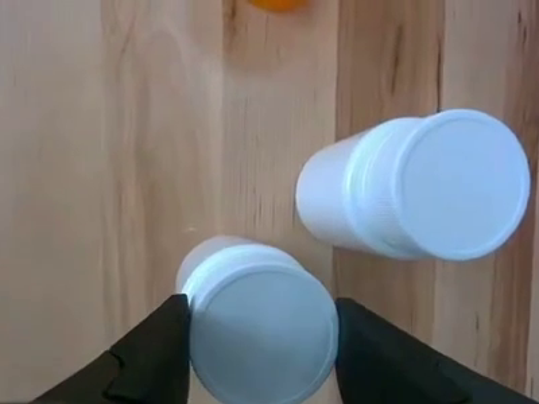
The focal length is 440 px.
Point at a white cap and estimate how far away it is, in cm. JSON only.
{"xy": [415, 190], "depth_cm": 9.8}
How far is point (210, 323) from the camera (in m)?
0.097
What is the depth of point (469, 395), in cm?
6.1
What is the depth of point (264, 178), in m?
0.165
